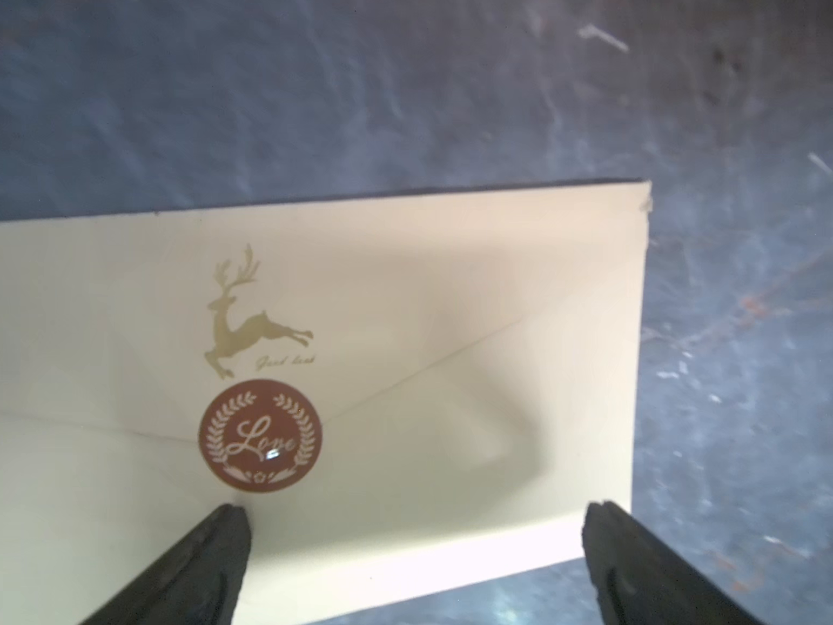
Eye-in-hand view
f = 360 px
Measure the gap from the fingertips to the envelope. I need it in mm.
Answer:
49
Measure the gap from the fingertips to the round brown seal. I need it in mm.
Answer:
46
